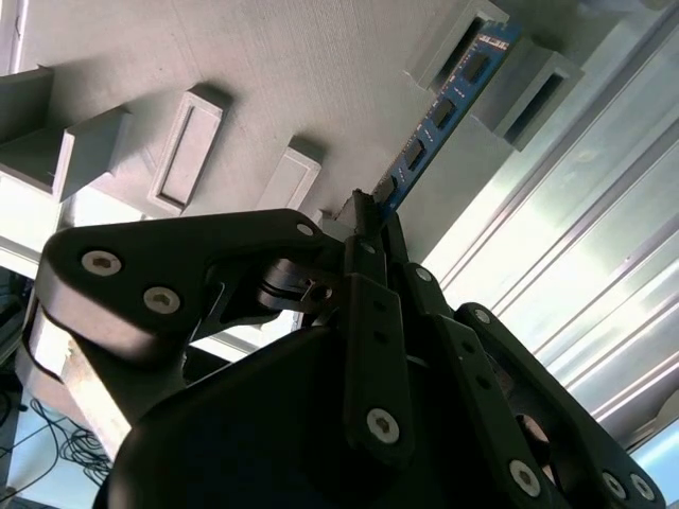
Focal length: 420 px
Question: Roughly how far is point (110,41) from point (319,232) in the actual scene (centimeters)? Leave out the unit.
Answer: 13.0

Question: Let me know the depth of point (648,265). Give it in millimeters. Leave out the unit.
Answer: 225

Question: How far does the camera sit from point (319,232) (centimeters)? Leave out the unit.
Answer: 12.6

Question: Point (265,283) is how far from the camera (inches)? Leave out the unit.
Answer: 4.5

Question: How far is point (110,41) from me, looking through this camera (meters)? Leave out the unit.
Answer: 0.173

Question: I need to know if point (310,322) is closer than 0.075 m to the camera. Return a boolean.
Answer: false

